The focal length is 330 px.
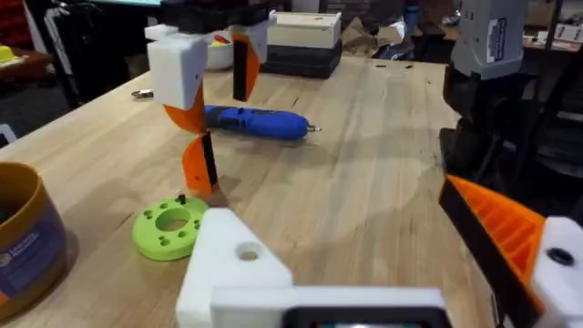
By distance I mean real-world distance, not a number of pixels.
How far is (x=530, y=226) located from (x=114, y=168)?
1.673 feet

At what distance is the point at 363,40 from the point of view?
1.463 meters

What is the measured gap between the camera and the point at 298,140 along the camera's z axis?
55.8cm

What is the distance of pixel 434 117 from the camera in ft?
2.044

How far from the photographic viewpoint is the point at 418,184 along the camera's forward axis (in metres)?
0.458

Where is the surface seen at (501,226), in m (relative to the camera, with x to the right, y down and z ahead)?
(0.104, 0.029, 0.163)

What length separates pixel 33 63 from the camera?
4.336ft

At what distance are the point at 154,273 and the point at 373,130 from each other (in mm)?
415

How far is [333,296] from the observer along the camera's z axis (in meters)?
0.101

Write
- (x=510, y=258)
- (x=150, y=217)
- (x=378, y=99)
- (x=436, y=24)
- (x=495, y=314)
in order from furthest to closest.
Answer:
(x=436, y=24) > (x=378, y=99) > (x=150, y=217) > (x=495, y=314) > (x=510, y=258)

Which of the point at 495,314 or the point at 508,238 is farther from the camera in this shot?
the point at 495,314

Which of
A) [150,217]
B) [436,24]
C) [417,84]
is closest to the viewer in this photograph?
[150,217]

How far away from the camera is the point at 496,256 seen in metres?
0.153

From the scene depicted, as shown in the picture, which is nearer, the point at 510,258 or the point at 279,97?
the point at 510,258

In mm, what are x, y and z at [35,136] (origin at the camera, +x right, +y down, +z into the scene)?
(-446, -55, 583)

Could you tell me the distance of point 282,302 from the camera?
0.099m

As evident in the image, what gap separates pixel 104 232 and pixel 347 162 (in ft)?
1.104

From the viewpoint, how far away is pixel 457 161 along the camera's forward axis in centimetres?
46.1

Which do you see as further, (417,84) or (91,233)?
(417,84)

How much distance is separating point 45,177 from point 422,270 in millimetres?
520

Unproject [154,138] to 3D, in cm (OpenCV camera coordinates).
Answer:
(-23.1, -4.9, 57.1)

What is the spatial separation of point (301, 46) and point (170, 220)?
0.562 m

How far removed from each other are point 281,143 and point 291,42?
0.359m
